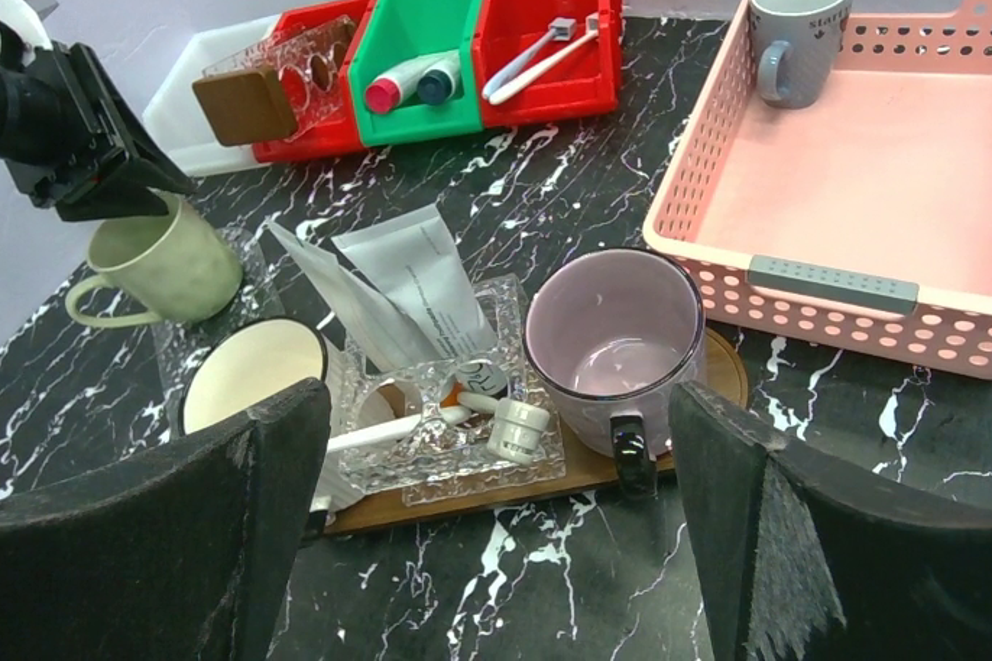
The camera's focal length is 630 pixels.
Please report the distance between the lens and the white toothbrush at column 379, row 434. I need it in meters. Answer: Estimated at 0.305 meters.
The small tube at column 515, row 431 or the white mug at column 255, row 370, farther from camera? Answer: The white mug is deeper.
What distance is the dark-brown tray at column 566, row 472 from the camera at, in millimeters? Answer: I'd say 365 millimeters.
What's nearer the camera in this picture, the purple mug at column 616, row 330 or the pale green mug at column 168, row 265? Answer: Pretty sure it's the purple mug.
